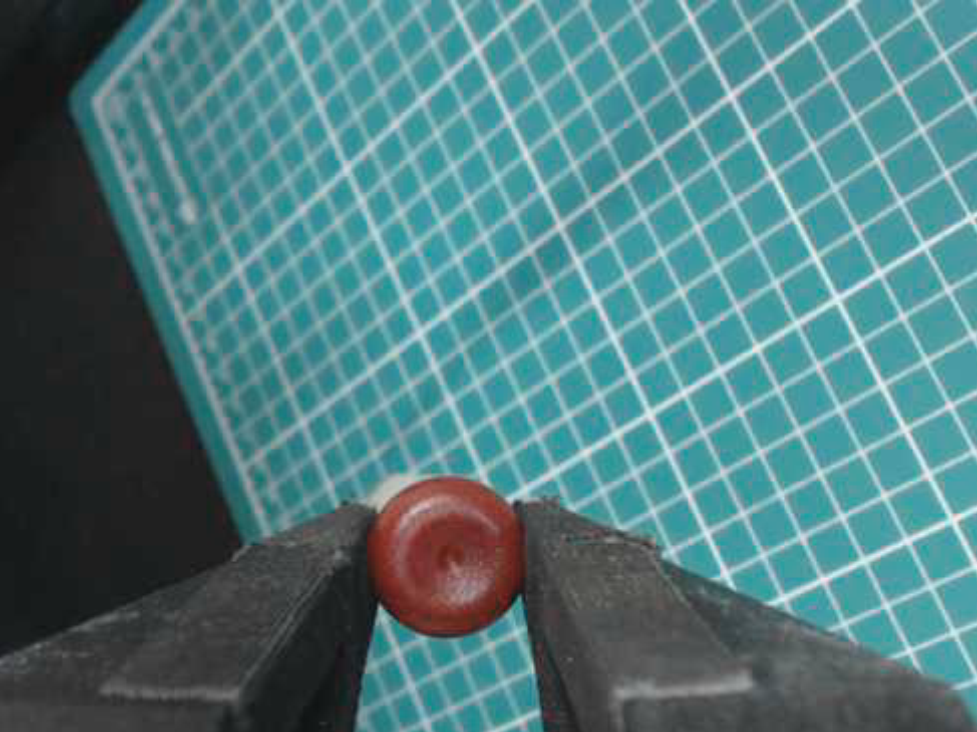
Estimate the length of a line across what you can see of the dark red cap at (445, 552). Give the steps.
Actual size ≈ 1.8 cm
Edge pixels: (445, 476), (445, 636)
Size in pixels = 636 - 476 = 160 px
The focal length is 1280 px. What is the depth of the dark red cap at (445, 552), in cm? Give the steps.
Depth = focal length * actual size / size in pixels = 1280 * 1.8 / 160 = 14.4 cm
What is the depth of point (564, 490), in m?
0.310
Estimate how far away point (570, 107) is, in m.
0.302
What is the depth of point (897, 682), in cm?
9.1
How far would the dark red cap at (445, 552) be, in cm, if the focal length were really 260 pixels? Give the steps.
Depth = focal length * actual size / size in pixels = 260 * 1.8 / 160 = 2.9 cm
